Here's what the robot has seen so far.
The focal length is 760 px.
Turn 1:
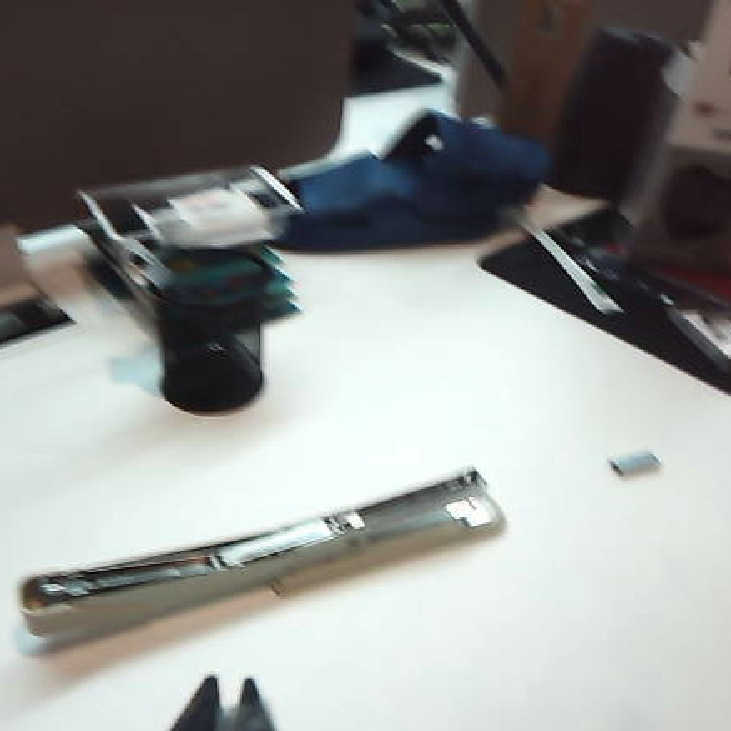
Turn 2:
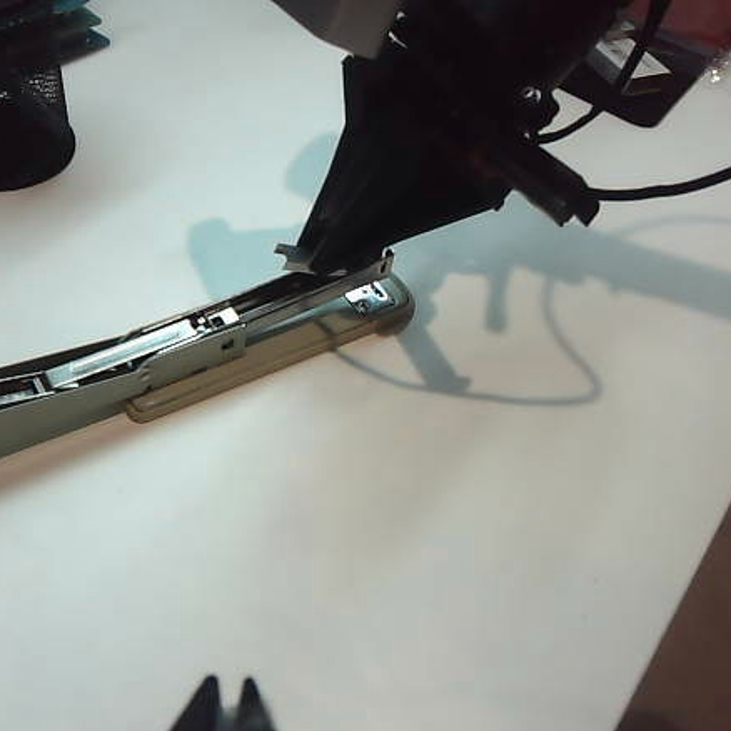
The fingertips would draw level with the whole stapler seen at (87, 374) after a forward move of 8.4 in.
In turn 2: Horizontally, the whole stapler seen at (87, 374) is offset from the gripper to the left.
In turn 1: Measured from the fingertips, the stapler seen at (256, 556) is 13.2 in away.
